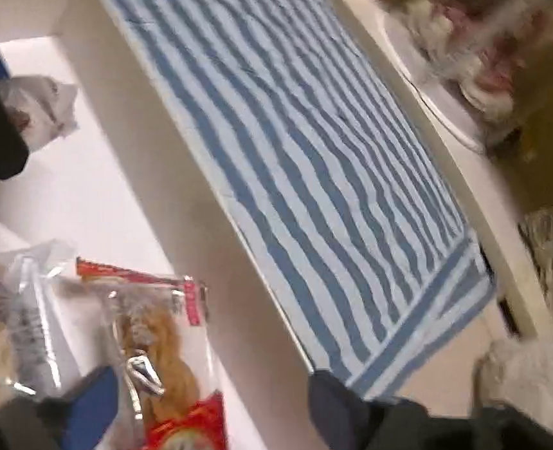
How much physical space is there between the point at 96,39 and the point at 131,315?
5.76 inches

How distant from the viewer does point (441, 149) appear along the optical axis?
44.4cm

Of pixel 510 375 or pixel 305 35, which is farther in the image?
pixel 305 35

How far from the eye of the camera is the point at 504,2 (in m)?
0.39

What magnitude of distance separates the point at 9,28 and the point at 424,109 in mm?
368

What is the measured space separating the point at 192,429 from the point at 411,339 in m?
0.19

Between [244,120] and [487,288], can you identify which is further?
[487,288]

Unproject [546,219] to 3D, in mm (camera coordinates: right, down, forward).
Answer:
(308, -13, 483)

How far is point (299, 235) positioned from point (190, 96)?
0.10 metres

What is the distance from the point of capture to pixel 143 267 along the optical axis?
0.22 meters

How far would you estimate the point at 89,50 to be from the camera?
0.23 meters

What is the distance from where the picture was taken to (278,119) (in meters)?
0.31

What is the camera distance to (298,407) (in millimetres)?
209

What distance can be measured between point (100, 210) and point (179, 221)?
0.04m

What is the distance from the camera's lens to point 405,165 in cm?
39.6

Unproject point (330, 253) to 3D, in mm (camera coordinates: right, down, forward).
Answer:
(33, 17, 291)

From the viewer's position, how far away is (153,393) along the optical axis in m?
0.17

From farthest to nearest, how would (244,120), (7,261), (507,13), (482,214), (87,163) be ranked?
(482,214)
(507,13)
(244,120)
(87,163)
(7,261)

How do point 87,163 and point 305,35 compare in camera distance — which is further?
point 305,35

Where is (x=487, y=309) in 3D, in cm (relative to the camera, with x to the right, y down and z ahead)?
(20.4, 7.5, 42.1)

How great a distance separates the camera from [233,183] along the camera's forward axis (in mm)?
267

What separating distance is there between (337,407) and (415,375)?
248 mm

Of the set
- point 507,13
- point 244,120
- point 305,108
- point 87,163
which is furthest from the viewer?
point 507,13
